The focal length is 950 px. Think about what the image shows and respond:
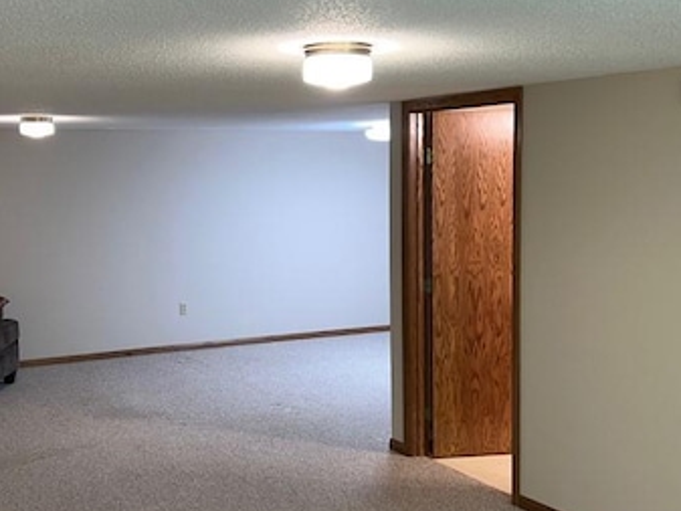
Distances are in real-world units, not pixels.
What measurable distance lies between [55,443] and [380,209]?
461 cm

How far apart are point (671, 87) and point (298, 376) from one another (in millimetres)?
4186

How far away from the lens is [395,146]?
17.3ft

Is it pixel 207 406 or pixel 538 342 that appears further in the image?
pixel 207 406

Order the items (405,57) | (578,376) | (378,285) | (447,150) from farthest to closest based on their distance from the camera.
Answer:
1. (378,285)
2. (447,150)
3. (578,376)
4. (405,57)

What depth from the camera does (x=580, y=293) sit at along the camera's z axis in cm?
424

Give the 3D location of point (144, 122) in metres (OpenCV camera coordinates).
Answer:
(-1.38, -0.94, 6.58)

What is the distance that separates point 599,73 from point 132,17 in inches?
88.3

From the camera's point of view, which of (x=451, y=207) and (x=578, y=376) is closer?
(x=578, y=376)

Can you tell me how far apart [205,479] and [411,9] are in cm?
320

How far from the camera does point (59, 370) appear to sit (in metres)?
7.39

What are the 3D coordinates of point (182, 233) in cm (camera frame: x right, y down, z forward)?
(-138, -20, 823)

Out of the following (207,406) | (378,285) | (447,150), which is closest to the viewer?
(447,150)

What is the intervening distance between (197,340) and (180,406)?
2.09 meters

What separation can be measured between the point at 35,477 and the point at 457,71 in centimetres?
296

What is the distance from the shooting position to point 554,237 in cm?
436

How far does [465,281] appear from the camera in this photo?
17.5ft

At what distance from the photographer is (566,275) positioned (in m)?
4.30

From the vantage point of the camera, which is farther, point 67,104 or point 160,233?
point 160,233

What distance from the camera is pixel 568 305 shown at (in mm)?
4304

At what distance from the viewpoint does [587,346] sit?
13.9 feet

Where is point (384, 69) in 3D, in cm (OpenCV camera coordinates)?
(16, -69, 357)

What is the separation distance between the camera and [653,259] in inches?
154
